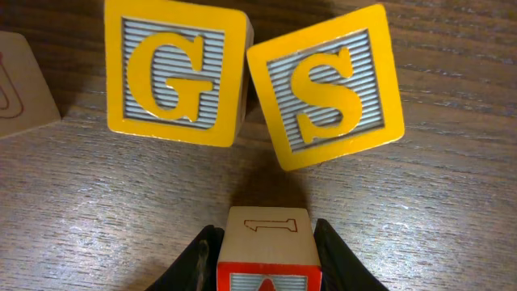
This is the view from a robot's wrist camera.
Query: From the block at (324,73), is the cube at (268,262) down or up in the frame?
Result: Down.
Query: Is the block at (324,73) narrow enough to fit between gripper fingers opened all the way to 4 cm? True or false?
Result: True.
